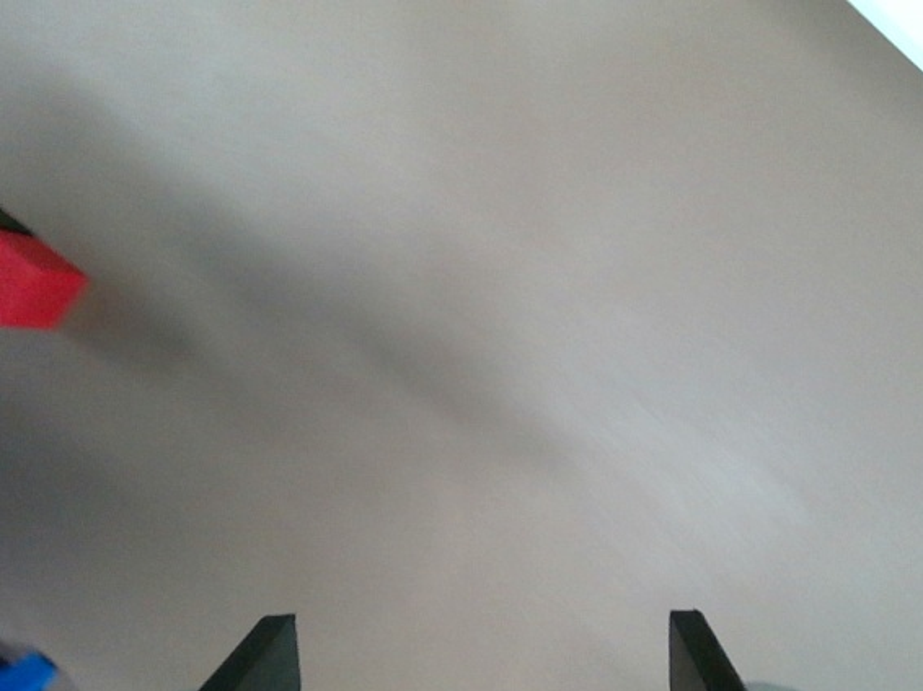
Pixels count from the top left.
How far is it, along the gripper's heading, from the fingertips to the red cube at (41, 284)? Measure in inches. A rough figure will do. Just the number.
6
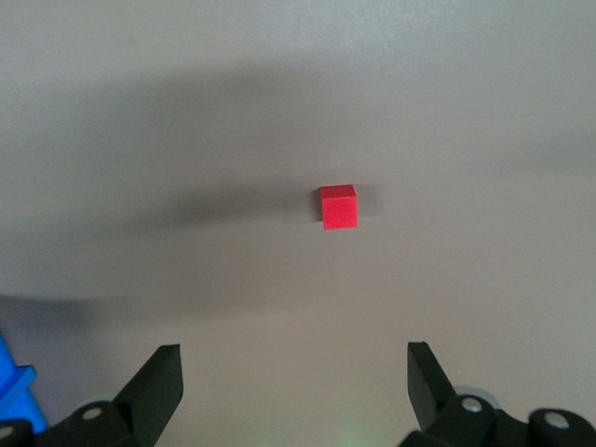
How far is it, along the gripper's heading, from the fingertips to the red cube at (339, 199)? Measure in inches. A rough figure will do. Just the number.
9
